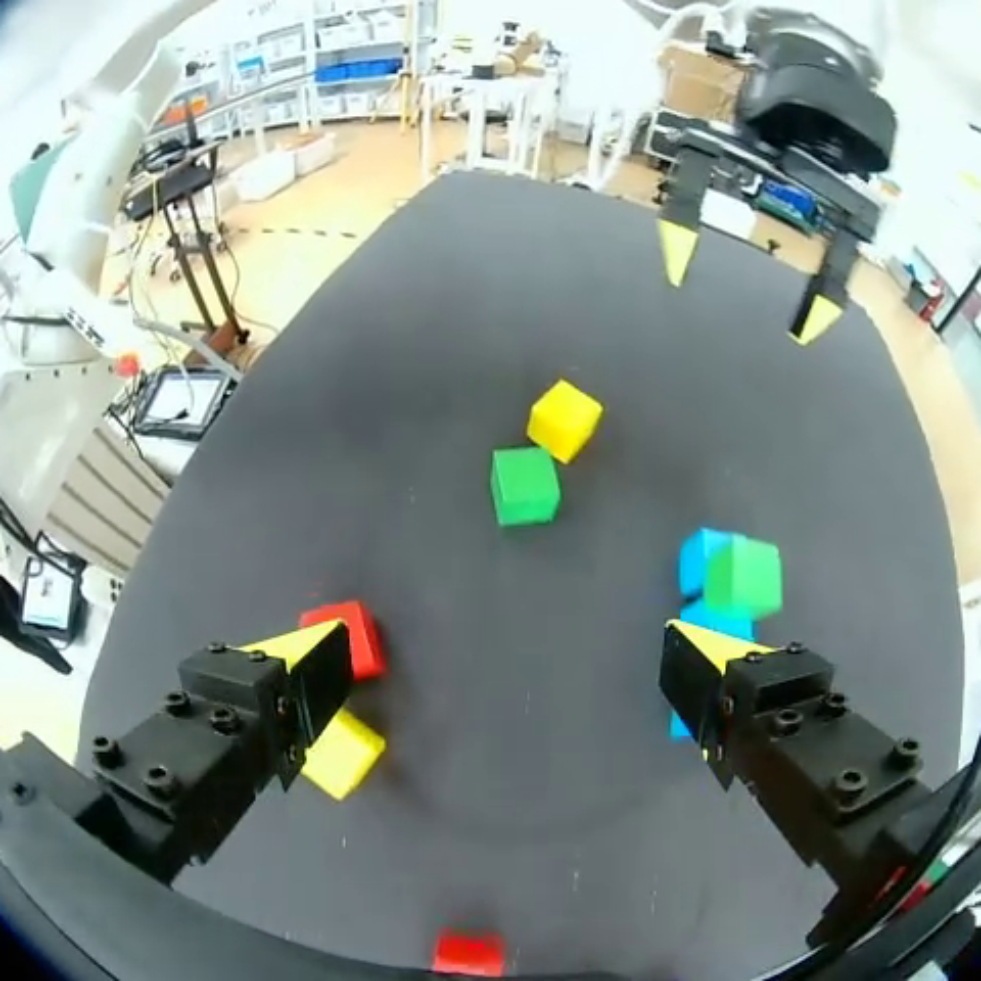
Input: Is the green cube seen at (x=524, y=481) small enough across to fit a 0.6 inches opening?
Output: no
Input: What is the true 3D distance from the yellow cube seen at (x=565, y=413) to the green cube seen at (x=524, y=481)? Answer in inches. A rough figure will do.
Output: 2
Input: please estimate depth for the yellow cube seen at (x=565, y=413)
Answer in inches. A rough figure will do.
Output: 10
